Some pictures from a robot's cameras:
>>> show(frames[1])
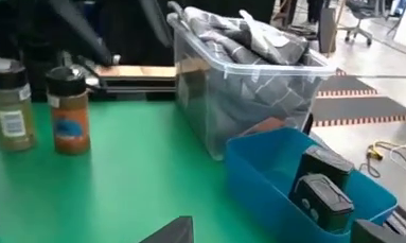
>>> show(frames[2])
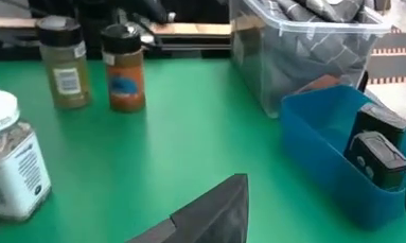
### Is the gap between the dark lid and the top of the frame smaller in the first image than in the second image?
no

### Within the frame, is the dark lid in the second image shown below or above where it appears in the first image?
above

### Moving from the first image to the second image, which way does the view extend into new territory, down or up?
down

